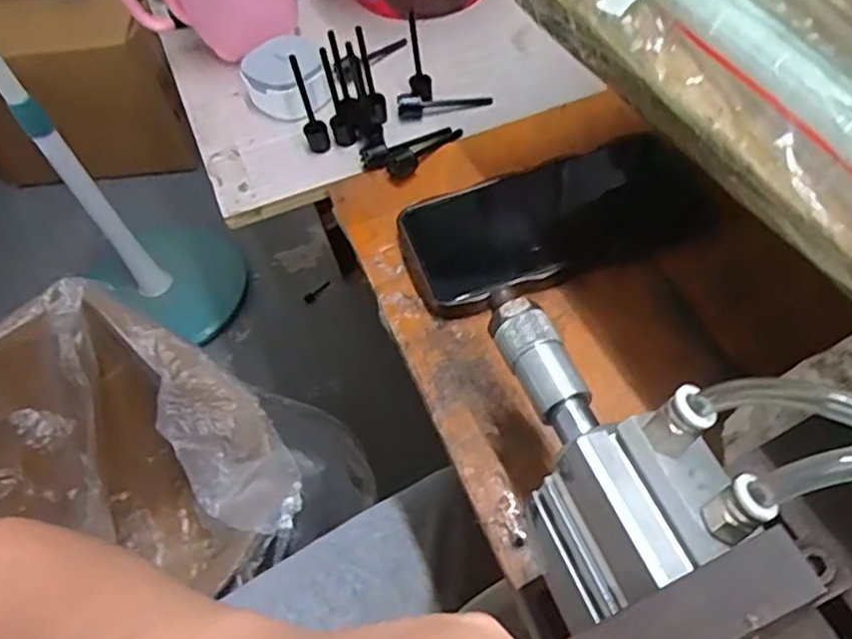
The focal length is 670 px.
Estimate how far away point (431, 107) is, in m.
0.44
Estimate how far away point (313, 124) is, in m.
0.40
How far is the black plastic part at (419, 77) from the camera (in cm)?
43.4
